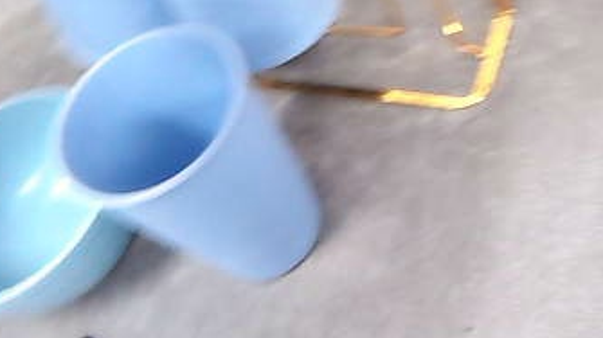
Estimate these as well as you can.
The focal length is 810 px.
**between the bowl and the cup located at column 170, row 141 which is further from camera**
The bowl.

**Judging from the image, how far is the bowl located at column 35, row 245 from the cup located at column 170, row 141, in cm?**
12.0 cm.

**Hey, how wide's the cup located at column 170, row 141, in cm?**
7.4 cm.

